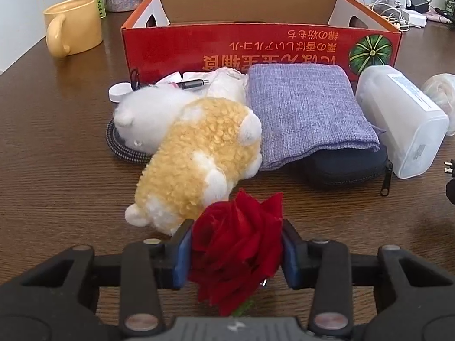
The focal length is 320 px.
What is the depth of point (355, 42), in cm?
34.1
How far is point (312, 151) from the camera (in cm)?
21.6
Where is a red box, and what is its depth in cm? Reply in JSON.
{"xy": [261, 50], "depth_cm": 34.3}
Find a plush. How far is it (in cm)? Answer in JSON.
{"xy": [196, 162], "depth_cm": 17.9}
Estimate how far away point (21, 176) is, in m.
0.241
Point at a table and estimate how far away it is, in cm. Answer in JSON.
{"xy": [1, 162], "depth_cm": 25.5}
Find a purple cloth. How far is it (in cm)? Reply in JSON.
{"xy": [304, 115], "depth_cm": 23.9}
